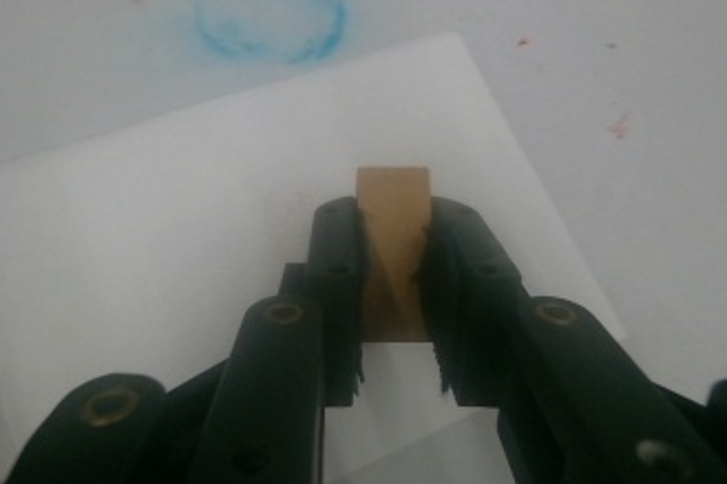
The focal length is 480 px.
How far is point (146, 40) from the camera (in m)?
0.15
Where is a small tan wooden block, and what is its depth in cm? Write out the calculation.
Position in the image: (394, 235)
Opposite edges: (394, 166), (394, 341)
Size in the image = 341 − 166 = 175 px
Actual size ≈ 3.6 cm
Distance = focal length × actual size / size in the image = 480 × 3.6 / 175 = 9.9 cm
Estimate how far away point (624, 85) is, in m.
0.16
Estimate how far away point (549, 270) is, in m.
0.14
